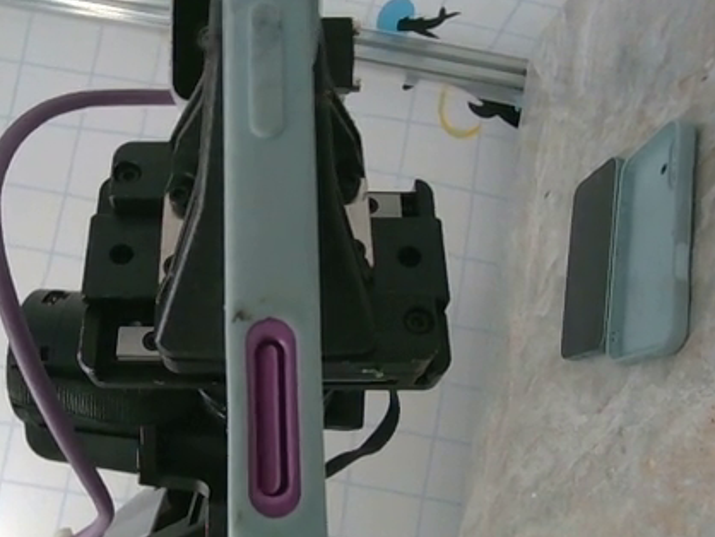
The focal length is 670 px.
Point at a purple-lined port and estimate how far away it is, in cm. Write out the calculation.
Location: (272, 344)
Edges: (270, 318), (275, 517)
Apparent size = √((275 - 270)² + (517 - 318)²) = 199 px
Real size ≈ 2.2 cm
Distance from the camera = focal length · real size / apparent size = 670 · 2.2 / 199 = 7.4 cm
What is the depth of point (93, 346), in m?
0.18
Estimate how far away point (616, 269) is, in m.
0.46
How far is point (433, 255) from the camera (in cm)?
19.5
